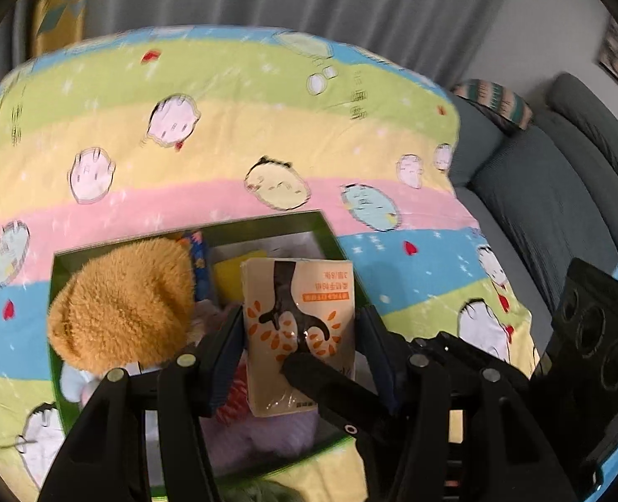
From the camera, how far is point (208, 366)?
0.239ft

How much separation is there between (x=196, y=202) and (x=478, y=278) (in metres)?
0.48

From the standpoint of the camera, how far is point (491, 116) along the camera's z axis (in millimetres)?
666

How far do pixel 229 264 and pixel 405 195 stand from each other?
1.214 ft

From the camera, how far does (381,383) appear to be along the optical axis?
0.08 metres

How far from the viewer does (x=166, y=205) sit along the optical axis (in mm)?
287

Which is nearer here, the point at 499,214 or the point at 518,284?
the point at 518,284

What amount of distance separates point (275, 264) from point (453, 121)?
599 millimetres

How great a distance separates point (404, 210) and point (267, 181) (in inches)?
9.35

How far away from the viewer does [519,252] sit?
0.55m

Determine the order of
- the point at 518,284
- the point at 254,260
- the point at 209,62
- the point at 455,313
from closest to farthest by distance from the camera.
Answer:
the point at 254,260 < the point at 209,62 < the point at 455,313 < the point at 518,284

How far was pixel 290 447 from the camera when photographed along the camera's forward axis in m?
0.12

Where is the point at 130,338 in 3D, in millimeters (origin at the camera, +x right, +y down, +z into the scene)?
(-89, 44, 99)

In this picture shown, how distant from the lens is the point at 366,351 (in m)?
0.10

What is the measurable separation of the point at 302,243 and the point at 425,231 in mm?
251

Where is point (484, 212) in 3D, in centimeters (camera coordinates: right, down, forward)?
(51.7, -11.1, 61.7)

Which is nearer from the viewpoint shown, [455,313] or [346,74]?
[455,313]

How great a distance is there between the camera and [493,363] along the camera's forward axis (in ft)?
0.35

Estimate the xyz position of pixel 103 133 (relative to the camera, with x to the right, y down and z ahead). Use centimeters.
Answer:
(-27.3, -15.5, 22.8)

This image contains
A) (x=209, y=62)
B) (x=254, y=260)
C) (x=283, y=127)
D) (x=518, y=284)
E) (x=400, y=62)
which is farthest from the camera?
(x=400, y=62)

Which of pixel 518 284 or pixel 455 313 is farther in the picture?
pixel 518 284

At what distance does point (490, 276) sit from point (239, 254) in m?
0.47

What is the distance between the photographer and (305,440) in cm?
12.9
